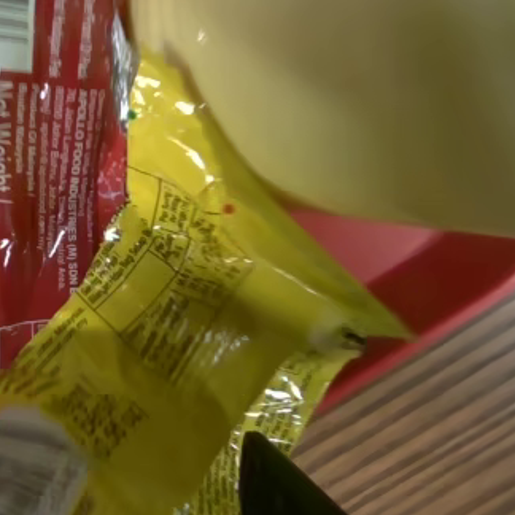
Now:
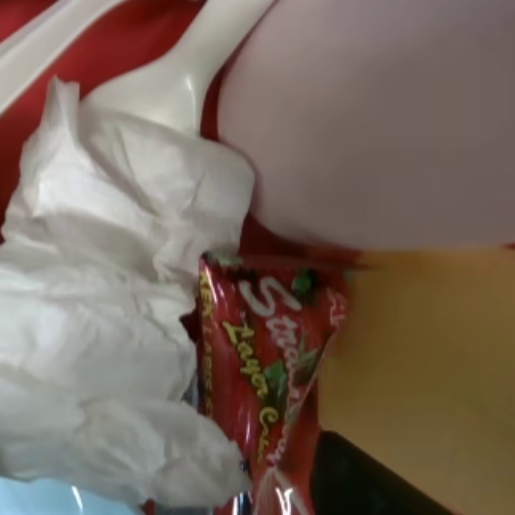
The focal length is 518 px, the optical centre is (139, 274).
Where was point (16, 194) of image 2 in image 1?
out of view
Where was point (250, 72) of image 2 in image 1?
out of view
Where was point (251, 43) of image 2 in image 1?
out of view
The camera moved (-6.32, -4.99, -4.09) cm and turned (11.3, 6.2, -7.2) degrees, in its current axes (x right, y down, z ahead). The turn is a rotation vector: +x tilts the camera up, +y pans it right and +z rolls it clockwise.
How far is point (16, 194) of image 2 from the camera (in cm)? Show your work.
Match in image 1: out of view, so can't triangulate
Depth ≈ 11.7 cm
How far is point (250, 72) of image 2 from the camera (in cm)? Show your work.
Match in image 1: out of view, so can't triangulate
Depth ≈ 12.6 cm
